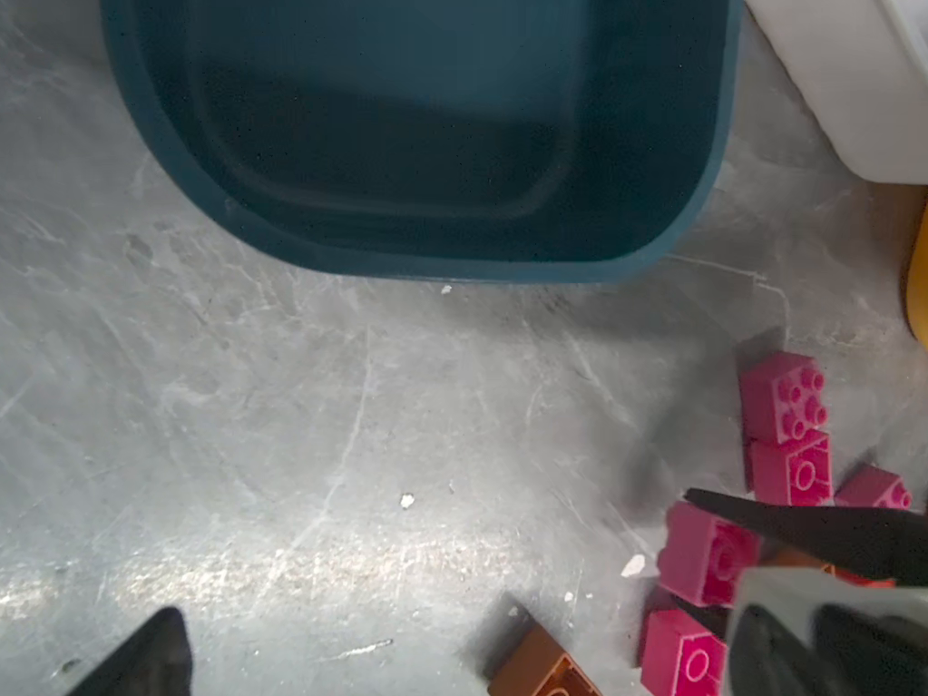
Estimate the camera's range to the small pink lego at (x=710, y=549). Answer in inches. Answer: Relative to the camera, the small pink lego at (x=710, y=549) sits at a depth of 9.0 inches.
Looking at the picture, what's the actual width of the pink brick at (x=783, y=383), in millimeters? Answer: Width-wise, the pink brick at (x=783, y=383) comes in at 37 millimeters.
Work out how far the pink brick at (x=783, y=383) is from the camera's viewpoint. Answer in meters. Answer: In this image, the depth of the pink brick at (x=783, y=383) is roughly 0.279 meters.
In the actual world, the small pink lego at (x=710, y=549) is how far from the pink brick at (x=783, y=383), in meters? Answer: The actual distance between the small pink lego at (x=710, y=549) and the pink brick at (x=783, y=383) is close to 0.090 meters.
